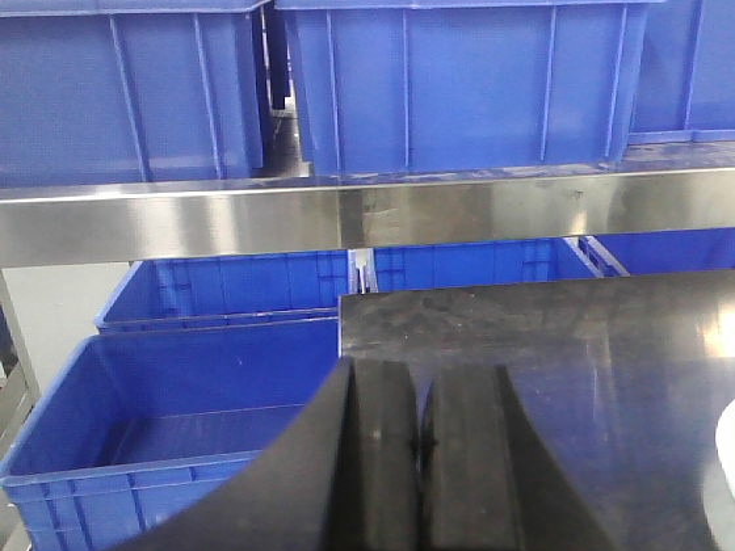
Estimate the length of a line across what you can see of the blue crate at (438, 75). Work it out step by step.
Actual size ~ 33.0 cm
Opposite edges: (292, 80), (637, 70)
Size in the image = sqrt((637 - 292)**2 + (80 - 70)**2) = 345 px
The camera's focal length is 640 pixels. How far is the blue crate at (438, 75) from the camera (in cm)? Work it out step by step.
Depth = focal length * actual size / size in the image = 640 * 33.0 / 345 = 61.2 cm
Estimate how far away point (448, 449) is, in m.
0.088
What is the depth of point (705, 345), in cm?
50.9
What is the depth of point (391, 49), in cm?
59.3
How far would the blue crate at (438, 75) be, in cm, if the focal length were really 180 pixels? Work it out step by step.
Depth = focal length * actual size / size in the image = 180 * 33.0 / 345 = 17.2 cm
